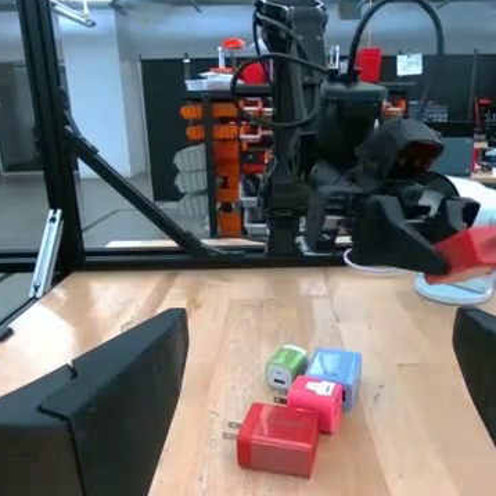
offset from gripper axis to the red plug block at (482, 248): Right: 131 millimetres and down: 54 millimetres.
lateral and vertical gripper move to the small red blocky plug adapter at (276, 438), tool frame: Left: 12 millimetres and down: 181 millimetres.
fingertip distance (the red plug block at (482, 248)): 240 millimetres.
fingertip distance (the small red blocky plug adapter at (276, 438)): 236 millimetres.
